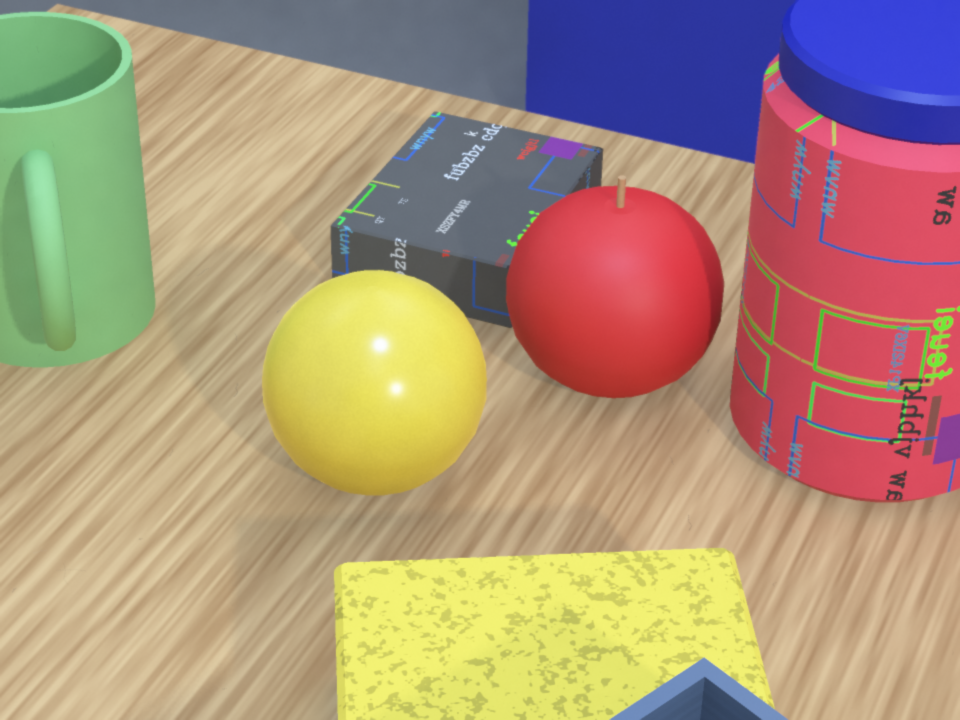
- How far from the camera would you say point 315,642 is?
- 0.564 m
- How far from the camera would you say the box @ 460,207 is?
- 0.703 m
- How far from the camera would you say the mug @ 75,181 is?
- 0.631 m
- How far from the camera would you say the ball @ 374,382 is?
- 0.572 m
